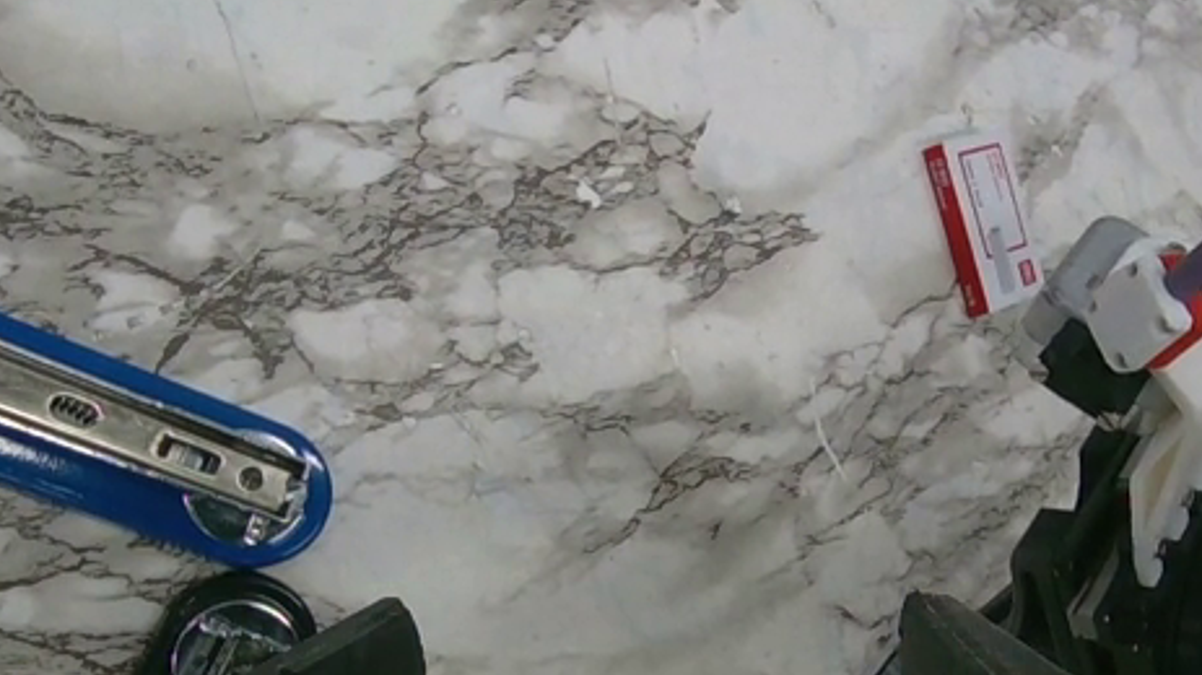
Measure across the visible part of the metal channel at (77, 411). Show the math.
Physical size ≈ 1.4 cm
Edge pixels: (65, 444), (89, 381)
Size in pixels = √((89 − 65)² + (444 − 381)²) = 67 px
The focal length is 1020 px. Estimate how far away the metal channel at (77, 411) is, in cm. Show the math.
Distance from the camera = focal length × physical size / size in pixels = 1020 × 1.4 / 67 = 21.3 cm
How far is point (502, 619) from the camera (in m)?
0.291
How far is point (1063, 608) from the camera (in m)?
0.258
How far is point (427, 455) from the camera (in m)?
0.280
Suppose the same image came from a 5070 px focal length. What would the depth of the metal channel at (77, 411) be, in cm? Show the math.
Distance from the camera = focal length × physical size / size in pixels = 5070 × 1.4 / 67 = 105.9 cm
